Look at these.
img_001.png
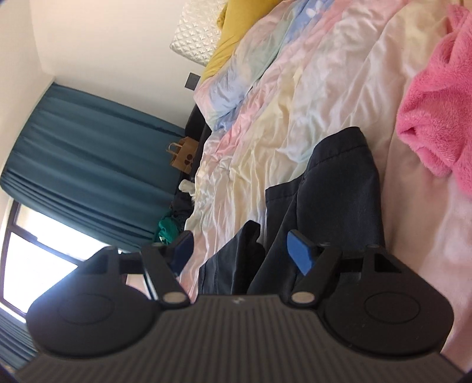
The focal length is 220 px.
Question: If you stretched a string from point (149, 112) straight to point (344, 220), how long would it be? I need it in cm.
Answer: Around 220 centimeters, point to point.

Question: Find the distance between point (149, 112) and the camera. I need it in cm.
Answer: Maybe 200 centimeters.

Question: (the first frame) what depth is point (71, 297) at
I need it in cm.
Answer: Estimated at 5 centimeters.

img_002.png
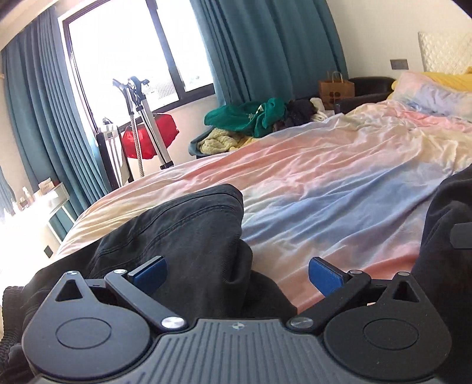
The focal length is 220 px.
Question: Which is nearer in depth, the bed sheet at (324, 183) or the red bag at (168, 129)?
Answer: It looks like the bed sheet is nearer.

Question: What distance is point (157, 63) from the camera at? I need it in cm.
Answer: Point (157, 63) sits about 150 centimeters away.

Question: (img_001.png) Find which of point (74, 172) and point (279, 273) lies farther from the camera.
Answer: Probably point (74, 172).

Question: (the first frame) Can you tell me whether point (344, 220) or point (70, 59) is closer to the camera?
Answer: Point (344, 220).

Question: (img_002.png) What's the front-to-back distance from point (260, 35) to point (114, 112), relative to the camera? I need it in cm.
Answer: My estimate is 23 centimeters.

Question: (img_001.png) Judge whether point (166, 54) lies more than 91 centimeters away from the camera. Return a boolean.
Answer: True

